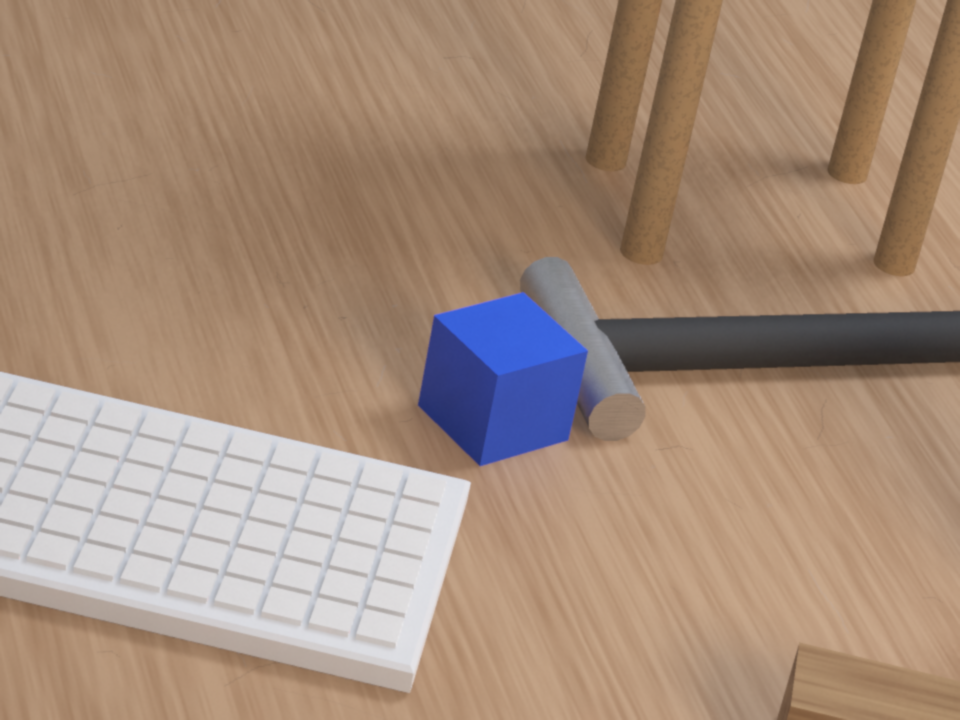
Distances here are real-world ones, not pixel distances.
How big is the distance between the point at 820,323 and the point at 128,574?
0.384 m

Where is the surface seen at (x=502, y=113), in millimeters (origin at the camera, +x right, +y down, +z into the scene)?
(12, -131, 1484)

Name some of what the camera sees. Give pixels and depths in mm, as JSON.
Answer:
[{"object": "block", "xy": [501, 378], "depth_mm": 1195}]

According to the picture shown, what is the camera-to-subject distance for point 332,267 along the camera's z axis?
1333 mm

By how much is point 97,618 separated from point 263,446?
4.79 inches

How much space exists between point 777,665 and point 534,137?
41.8cm

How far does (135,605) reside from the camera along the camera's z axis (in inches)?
42.78

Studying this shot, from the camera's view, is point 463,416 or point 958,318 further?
point 958,318

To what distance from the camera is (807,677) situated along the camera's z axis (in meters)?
1.074

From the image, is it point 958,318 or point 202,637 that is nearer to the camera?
point 202,637

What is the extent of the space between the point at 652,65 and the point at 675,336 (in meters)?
0.309

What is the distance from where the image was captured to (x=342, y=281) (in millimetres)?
1324

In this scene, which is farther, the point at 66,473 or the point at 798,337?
the point at 798,337

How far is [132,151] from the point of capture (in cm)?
139.1

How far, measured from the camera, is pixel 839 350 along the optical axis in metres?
1.315

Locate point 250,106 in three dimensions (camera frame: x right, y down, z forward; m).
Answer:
(-0.119, -0.131, 1.447)

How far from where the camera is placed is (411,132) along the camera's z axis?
1451 mm

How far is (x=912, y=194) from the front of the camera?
54.50 inches
